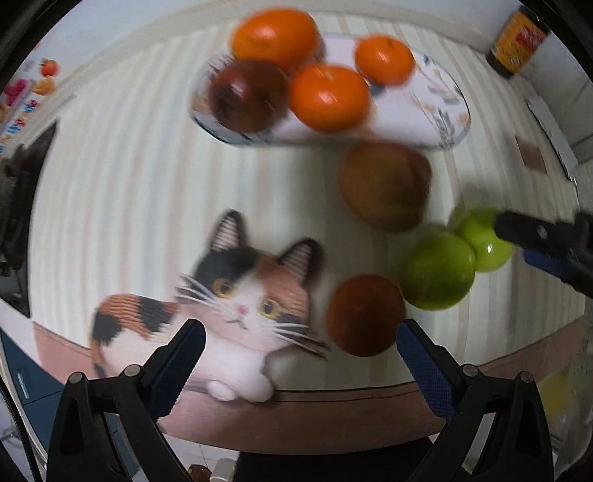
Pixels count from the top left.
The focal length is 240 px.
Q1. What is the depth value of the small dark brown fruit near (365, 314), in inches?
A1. 5.0 inches

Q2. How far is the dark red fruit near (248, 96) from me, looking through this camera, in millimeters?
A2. 136 millimeters

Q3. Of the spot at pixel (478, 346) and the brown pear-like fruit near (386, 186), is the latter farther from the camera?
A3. nope

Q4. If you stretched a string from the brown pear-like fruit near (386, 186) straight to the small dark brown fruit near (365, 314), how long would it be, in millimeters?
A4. 75 millimeters

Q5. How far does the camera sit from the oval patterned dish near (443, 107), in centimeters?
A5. 18.1 centimeters

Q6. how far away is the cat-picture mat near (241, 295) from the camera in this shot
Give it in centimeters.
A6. 17.8 centimeters

